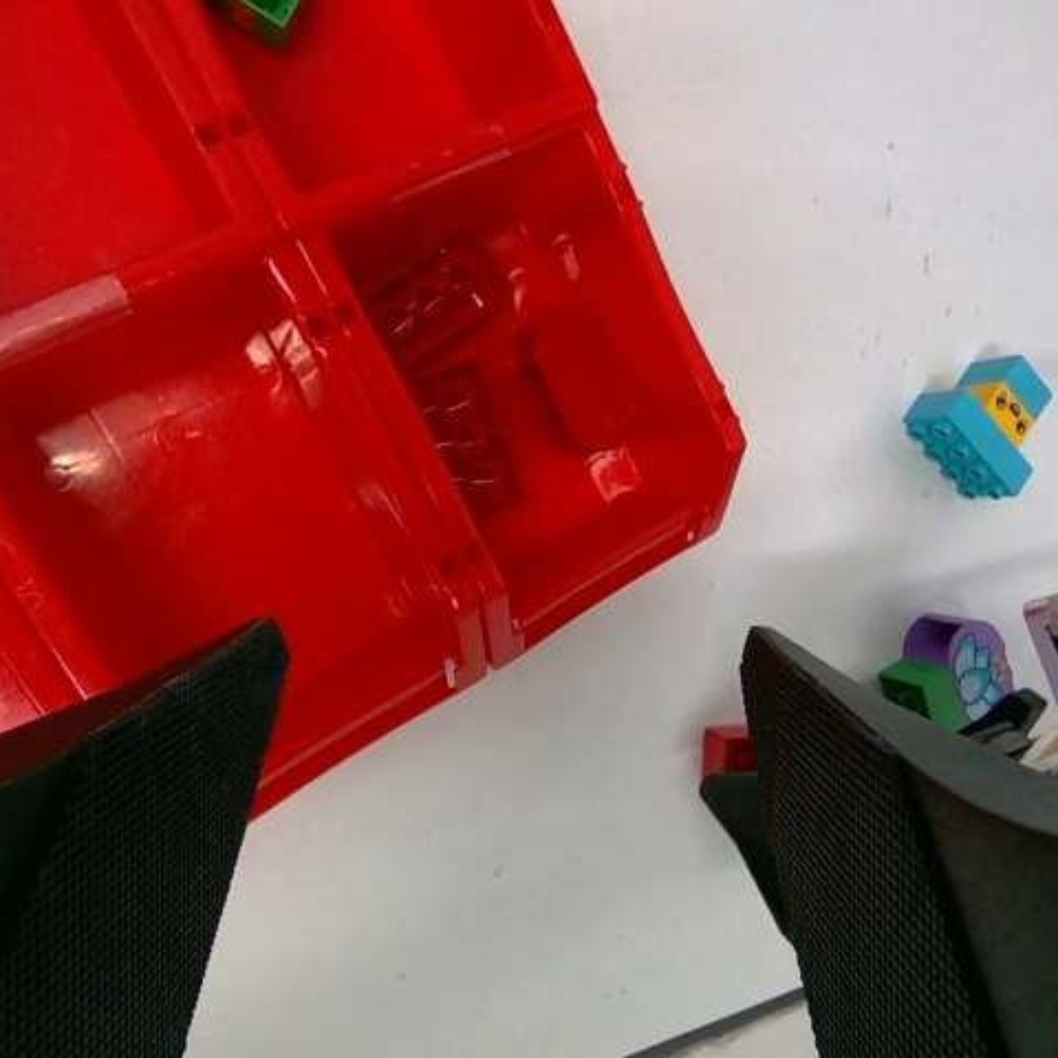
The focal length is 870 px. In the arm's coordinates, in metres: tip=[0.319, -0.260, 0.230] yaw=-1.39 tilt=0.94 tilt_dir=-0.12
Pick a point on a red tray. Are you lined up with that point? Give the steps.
Red tray: at (230, 329)
Going straight down, the gripper lands at: (336, 576)
Error right in the image ~ -0.043 m
Error up in the image ~ 0.093 m
Image right, in the arm's axes = (cos(yaw), sin(yaw)) = (cos(-1.39), sin(-1.39)) = (0.180, -0.984)
Image up, in the arm's axes = (-sin(yaw), cos(yaw)) = (0.984, 0.180)
Move = error right * image right + error up * image up = -0.043 * (0.180, -0.984) + 0.093 * (0.984, 0.180) = (0.084, 0.059) m
Goal = tip + move = (0.319, -0.260) + (0.084, 0.059) = (0.403, -0.201) m
Length of the move = sqrt(0.084**2 + 0.059**2) = 0.103 m
Lined up (within 0.02 m)? 0.103 >= 0.02, so no
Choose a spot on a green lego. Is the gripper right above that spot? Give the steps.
Green lego: at (915, 684)
Going straight down, the gripper lands at: (336, 576)
Error right in the image ~ 0.285 m
Error up in the image ~ -0.056 m
Image right, in the arm's axes = (cos(yaw), sin(yaw)) = (cos(-1.39), sin(-1.39)) = (0.180, -0.984)
Image up, in the arm's axes = (-sin(yaw), cos(yaw)) = (0.984, 0.180)
Move = error right * image right + error up * image up = 0.285 * (0.180, -0.984) + (-0.056) * (0.984, 0.180) = (-0.004, -0.291) m
Goal = tip + move = (0.319, -0.260) + (-0.004, -0.291) = (0.315, -0.551) m
Length of the move = sqrt((-0.004)**2 + (-0.291)**2) = 0.291 m
Lined up (within 0.02 m)? 0.291 >= 0.02, so no
